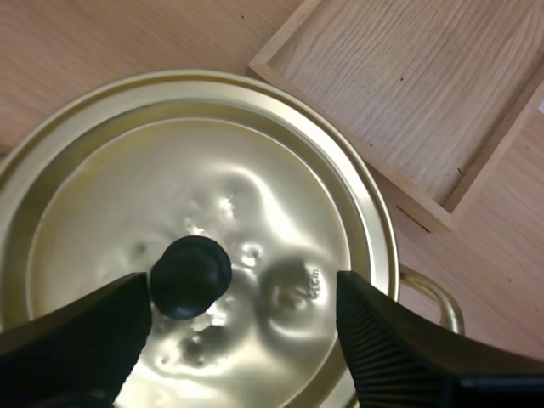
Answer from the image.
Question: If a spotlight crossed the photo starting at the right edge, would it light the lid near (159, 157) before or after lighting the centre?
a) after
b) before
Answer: a)

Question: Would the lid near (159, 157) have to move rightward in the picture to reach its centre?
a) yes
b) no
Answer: a)

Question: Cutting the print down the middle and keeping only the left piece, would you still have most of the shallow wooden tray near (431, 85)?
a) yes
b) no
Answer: b)

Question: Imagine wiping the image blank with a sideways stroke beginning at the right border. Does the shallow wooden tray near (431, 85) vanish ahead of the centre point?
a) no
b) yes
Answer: b)

